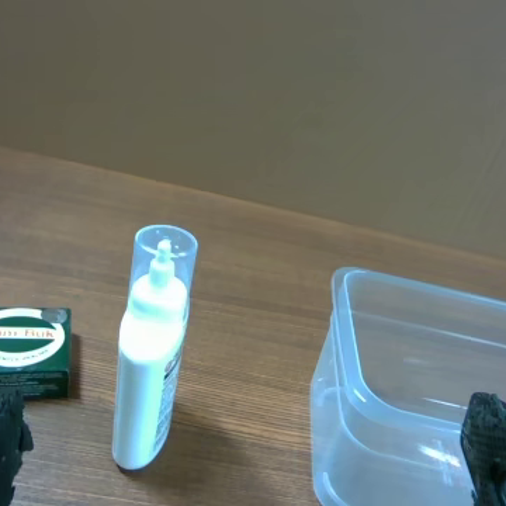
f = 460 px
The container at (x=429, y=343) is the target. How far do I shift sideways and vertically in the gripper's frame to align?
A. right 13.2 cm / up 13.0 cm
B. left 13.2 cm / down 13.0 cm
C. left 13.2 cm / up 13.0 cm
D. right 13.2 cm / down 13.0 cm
D
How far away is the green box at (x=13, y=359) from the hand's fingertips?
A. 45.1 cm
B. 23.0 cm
B
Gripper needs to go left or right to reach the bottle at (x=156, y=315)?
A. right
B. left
B
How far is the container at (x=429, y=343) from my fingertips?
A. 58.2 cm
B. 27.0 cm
B
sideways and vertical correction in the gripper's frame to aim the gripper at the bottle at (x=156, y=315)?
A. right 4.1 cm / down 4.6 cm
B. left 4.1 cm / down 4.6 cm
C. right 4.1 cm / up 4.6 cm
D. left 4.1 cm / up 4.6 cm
B
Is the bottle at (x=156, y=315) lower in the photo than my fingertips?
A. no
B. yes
A
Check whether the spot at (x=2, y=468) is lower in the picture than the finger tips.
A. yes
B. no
A
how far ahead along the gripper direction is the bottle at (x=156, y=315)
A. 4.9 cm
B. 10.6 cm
B
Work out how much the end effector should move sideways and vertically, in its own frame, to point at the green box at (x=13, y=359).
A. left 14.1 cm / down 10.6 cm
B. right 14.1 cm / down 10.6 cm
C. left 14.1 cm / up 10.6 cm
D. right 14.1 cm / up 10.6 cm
A
